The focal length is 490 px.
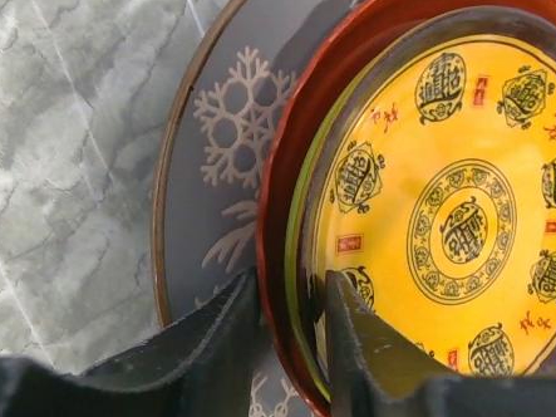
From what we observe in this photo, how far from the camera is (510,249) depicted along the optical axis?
0.610 ft

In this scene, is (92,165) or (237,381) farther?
(92,165)

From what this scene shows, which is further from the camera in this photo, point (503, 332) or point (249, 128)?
point (503, 332)

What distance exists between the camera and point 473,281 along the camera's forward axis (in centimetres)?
18.1

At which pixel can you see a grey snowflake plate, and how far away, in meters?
(226, 131), 0.138 meters

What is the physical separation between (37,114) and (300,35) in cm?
7.6

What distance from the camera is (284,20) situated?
0.141m

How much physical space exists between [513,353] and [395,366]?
0.460 ft

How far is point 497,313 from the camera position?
0.187 metres

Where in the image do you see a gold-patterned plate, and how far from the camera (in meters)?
(465, 206), 0.174 meters

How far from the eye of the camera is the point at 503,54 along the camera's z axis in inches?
6.36

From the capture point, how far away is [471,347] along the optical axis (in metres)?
0.183

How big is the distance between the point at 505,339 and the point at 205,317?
0.138 m

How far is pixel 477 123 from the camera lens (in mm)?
170

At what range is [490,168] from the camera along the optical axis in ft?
0.578

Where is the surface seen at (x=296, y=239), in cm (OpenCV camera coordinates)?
(0.6, 0.9, 14.1)

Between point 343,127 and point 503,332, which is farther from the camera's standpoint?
point 503,332

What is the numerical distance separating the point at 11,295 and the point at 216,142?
0.230 ft

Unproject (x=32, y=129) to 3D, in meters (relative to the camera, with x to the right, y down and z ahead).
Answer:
(-0.065, -0.021, 0.136)
